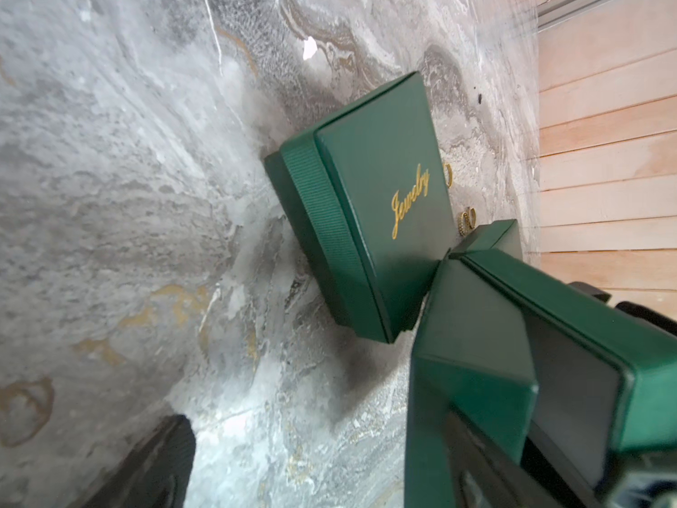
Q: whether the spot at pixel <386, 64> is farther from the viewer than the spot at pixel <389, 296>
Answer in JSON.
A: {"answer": true}
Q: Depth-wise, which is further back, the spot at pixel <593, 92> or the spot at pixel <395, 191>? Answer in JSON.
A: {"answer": "spot at pixel <593, 92>"}
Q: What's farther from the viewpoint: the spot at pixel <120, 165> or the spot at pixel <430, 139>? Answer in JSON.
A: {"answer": "spot at pixel <430, 139>"}
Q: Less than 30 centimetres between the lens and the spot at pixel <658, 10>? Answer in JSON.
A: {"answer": false}
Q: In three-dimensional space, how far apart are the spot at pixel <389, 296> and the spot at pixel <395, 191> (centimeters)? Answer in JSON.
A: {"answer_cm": 4.0}
